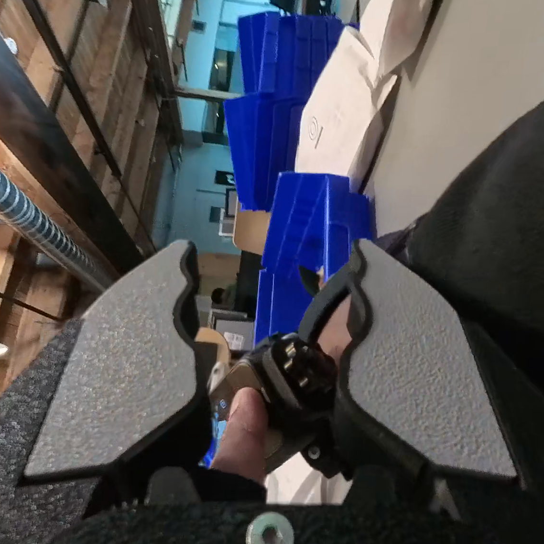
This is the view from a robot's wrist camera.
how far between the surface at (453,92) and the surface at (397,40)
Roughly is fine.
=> 9 cm.
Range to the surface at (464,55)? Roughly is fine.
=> 26 cm.
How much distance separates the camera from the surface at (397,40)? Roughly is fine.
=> 32 cm.
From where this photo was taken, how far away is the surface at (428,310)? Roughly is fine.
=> 9 cm.
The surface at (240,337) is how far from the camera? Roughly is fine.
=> 251 cm.
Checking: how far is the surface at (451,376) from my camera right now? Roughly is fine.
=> 8 cm.
